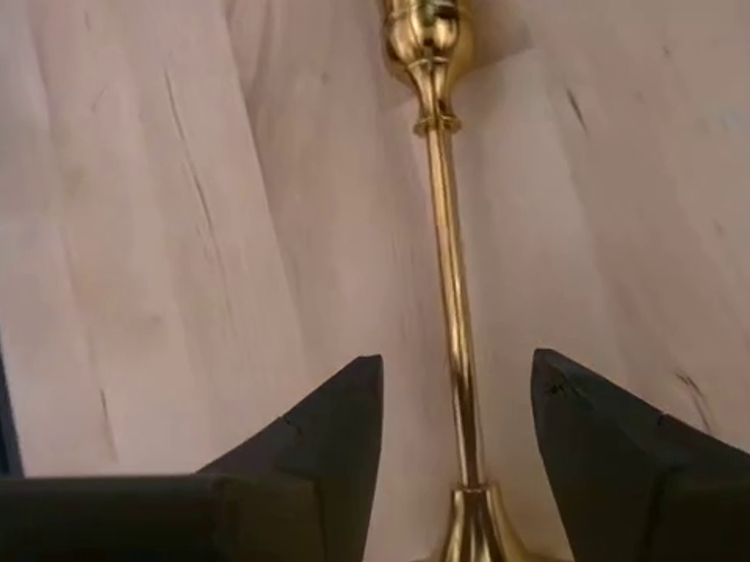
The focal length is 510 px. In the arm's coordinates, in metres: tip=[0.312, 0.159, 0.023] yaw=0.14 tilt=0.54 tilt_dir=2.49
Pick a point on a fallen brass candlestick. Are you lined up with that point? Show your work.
Fallen brass candlestick: at (450, 315)
Going straight down, the gripper lands at: (502, 351)
Offset right in the image: about -0.009 m
Offset up in the image: about 0.010 m
Image right, in the arm's axes = (cos(yaw), sin(yaw)) = (cos(0.14), sin(0.14)) = (0.990, 0.140)
Image up, in the arm's axes = (-sin(yaw), cos(yaw)) = (-0.140, 0.990)
Move = offset right * image right + offset up * image up = -0.009 * (0.990, 0.140) + 0.010 * (-0.140, 0.990) = (-0.010, 0.009) m
Goal = tip + move = (0.312, 0.159) + (-0.010, 0.009) = (0.302, 0.168) m
Length of the move = sqrt((-0.010)^2 + 0.009^2) = 0.013 m
Lined up (within 0.02 m)? 0.013 < 0.02, so yes
